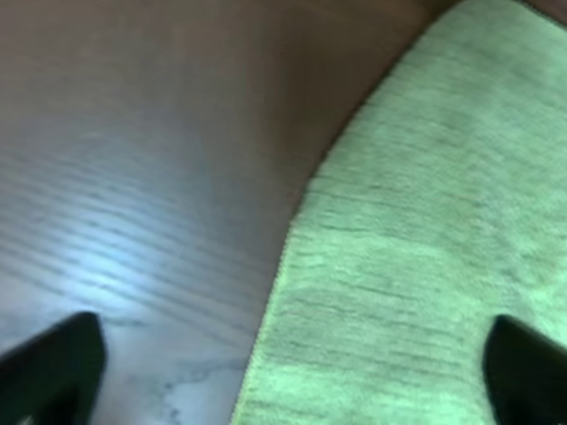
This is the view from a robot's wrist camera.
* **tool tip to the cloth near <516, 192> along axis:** 13 centimeters
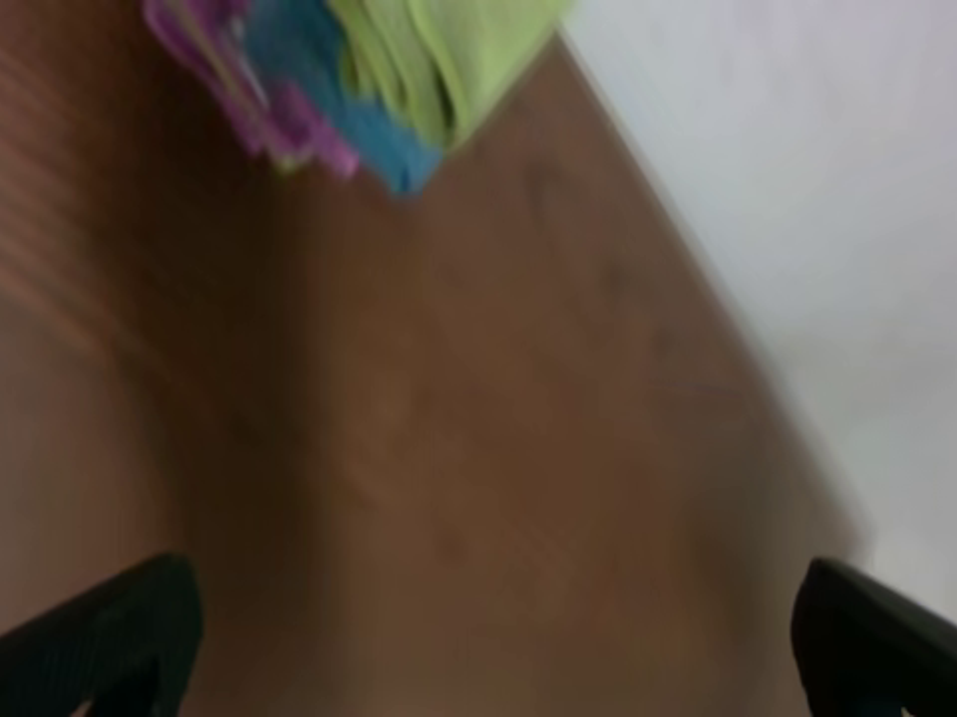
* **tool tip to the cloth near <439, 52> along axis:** 18 centimeters
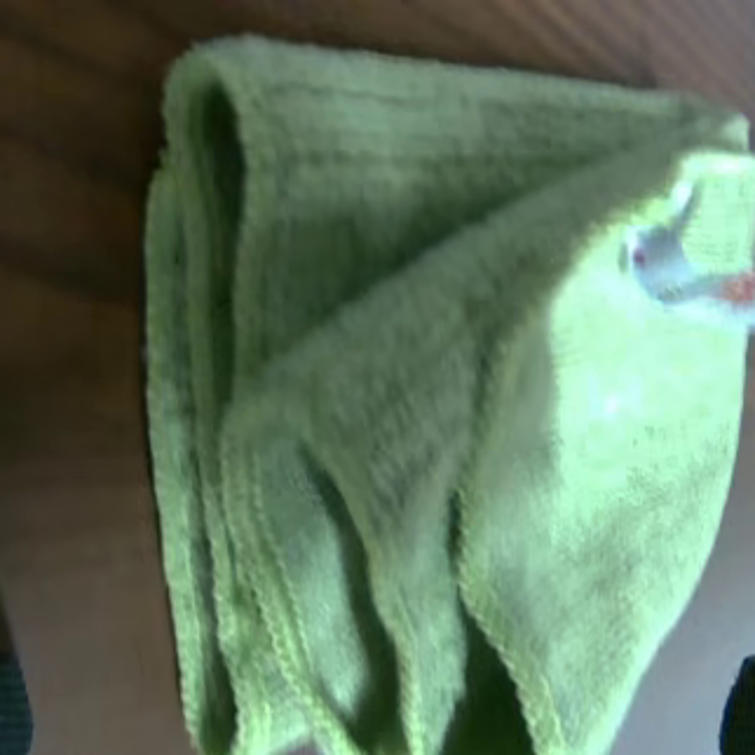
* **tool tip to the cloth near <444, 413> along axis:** 2 centimeters
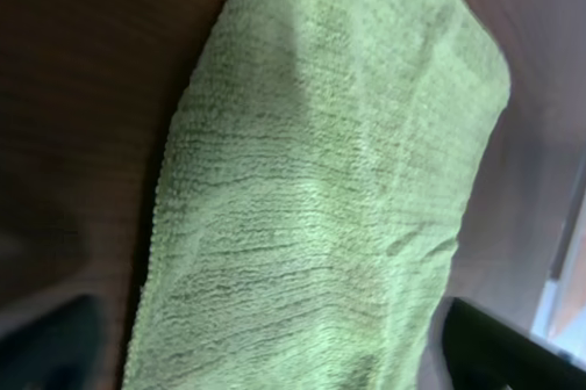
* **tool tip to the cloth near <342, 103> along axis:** 9 centimeters
